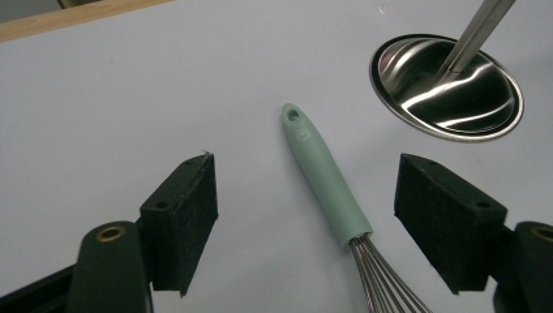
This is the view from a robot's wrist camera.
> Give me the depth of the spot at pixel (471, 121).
approximately 25.1cm
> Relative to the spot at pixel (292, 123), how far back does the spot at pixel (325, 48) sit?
approximately 7.8cm
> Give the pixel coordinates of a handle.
(325, 178)
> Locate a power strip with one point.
power strip not found
